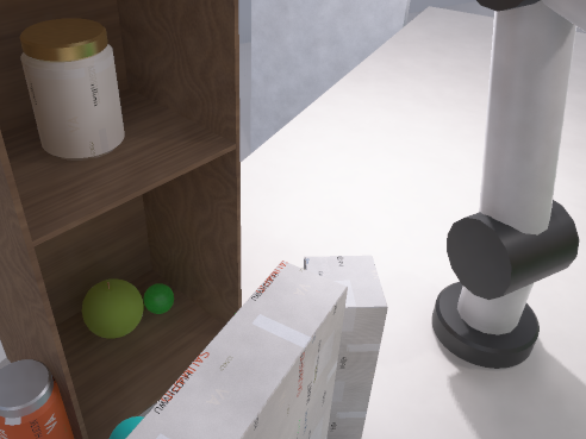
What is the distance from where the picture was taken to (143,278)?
81.3 centimetres

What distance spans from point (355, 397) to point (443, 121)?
812 mm

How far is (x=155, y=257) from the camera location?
0.805m

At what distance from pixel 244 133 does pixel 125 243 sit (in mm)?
1861

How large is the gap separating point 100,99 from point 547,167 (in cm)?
44.8

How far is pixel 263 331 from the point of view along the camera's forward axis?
1.293ft

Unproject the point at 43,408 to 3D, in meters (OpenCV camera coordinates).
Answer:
(-0.230, 0.174, 0.522)

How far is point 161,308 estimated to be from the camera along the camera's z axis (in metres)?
0.741

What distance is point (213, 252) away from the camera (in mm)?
688

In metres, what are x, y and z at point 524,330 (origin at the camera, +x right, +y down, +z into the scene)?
(0.286, 0.137, 0.733)

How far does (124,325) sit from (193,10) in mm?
381

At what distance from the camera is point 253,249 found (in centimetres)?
88.5

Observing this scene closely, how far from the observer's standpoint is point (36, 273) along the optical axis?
1.474 ft

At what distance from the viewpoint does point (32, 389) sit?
0.517 metres

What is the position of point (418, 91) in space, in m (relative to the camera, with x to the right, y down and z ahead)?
(0.296, -0.305, 1.375)

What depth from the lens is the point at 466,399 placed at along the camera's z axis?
68.9 centimetres

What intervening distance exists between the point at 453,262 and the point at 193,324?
0.336m
